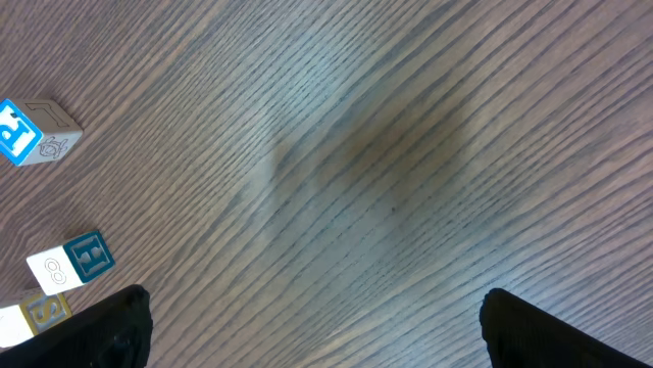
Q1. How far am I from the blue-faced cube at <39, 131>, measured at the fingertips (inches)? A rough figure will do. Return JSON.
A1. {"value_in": 9}

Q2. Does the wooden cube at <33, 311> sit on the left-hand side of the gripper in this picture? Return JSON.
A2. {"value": true}

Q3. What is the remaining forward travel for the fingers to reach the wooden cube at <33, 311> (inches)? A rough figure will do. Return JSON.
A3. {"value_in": 4}

